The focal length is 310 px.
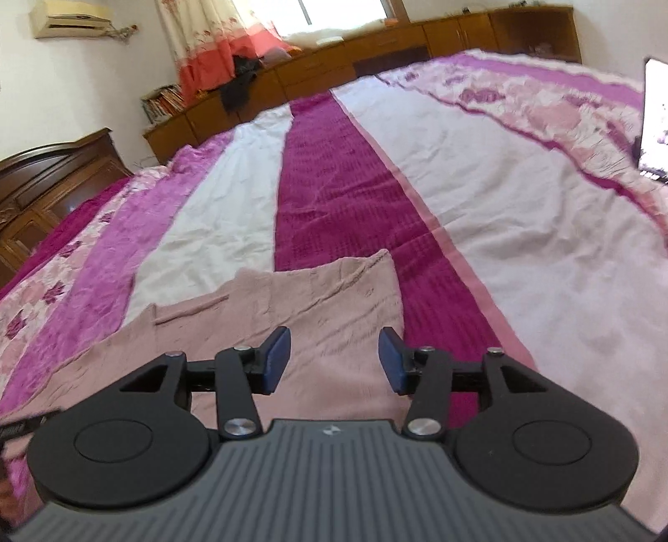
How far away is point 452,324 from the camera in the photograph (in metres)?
0.209

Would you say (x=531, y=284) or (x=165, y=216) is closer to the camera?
(x=531, y=284)

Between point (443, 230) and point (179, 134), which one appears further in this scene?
point (179, 134)

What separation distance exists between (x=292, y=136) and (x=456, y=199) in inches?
23.88

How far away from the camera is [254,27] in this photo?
1.934 metres

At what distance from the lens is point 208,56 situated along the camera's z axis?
1.896 m

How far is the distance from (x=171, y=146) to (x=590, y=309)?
2.657 meters

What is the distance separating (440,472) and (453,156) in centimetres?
42.4

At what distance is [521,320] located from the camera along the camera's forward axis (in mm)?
186

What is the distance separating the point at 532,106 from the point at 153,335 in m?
0.694

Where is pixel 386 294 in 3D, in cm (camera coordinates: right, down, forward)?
(4.3, 2.7, 24.8)

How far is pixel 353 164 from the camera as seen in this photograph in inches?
19.79

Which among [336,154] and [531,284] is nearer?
[531,284]

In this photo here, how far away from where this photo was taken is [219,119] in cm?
207.8

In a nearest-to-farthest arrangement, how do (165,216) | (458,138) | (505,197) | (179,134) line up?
(505,197) < (458,138) < (165,216) < (179,134)

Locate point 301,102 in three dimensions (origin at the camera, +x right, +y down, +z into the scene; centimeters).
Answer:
(-12.9, -65.4, 116.9)

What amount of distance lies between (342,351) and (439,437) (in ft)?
0.580

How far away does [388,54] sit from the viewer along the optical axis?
1908 millimetres

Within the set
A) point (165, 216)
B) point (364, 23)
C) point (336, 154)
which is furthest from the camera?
point (364, 23)

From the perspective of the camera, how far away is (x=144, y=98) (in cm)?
206.5

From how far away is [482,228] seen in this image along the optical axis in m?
0.269

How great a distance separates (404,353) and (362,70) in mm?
2358

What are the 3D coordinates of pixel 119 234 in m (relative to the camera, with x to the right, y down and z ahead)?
(-0.624, -0.079, 0.758)
